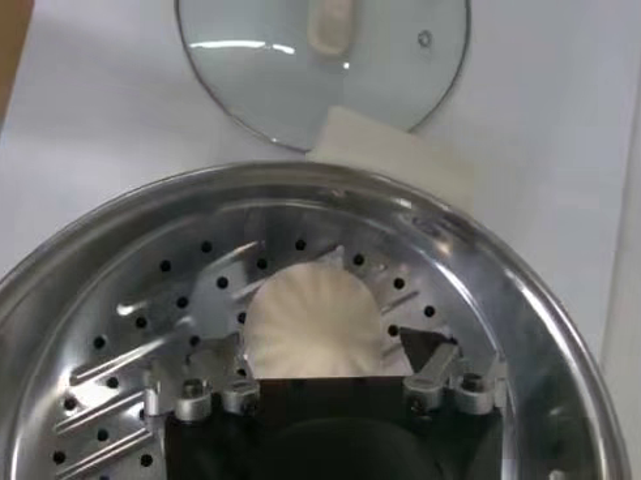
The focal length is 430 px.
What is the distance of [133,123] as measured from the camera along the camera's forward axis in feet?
1.280

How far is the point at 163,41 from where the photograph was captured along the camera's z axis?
1.314 ft

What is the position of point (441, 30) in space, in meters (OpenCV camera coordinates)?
(0.117, -0.203, 0.422)

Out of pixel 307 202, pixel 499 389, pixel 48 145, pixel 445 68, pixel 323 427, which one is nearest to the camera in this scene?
pixel 323 427

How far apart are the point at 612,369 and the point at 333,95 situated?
14.89 inches

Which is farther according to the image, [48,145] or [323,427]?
[48,145]

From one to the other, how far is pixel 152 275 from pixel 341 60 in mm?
278

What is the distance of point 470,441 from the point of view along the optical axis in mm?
137

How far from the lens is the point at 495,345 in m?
0.257

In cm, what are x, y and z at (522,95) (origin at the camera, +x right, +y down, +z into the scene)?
(20.2, -14.4, 43.5)

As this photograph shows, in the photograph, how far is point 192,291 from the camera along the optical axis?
0.240 meters

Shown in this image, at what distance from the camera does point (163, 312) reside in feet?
0.777

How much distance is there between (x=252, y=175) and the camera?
21.3cm

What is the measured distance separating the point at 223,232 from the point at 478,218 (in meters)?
0.269

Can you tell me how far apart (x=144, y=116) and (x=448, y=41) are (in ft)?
0.979

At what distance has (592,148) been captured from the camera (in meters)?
0.440

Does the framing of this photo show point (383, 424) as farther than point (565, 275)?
No

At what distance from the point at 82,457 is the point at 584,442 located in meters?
0.251

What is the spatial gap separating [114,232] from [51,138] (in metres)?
0.249

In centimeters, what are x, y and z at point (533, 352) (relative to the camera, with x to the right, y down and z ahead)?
(10.4, 5.5, 21.2)

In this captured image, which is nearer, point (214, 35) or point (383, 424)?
point (383, 424)

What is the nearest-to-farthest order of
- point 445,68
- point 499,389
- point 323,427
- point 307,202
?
point 323,427 < point 499,389 < point 307,202 < point 445,68

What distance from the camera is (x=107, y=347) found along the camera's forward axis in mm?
232
